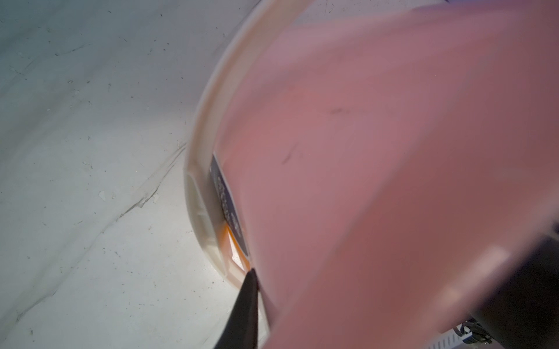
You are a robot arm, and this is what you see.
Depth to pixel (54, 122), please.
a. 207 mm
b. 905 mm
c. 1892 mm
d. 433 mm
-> a
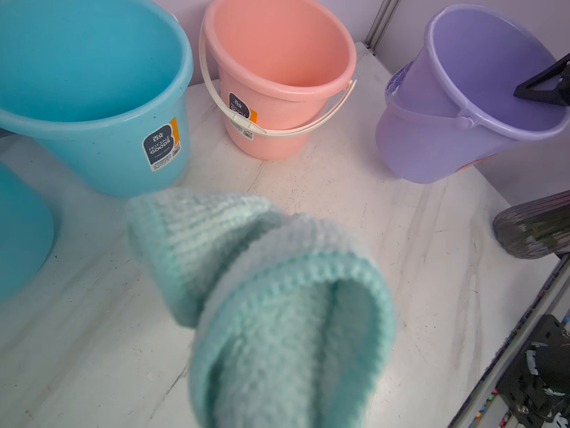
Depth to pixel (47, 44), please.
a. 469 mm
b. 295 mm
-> b
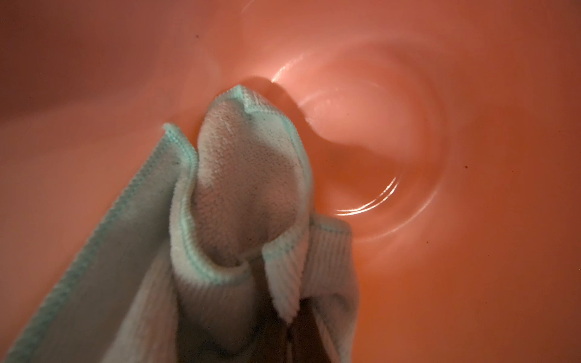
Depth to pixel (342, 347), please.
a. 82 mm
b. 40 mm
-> a
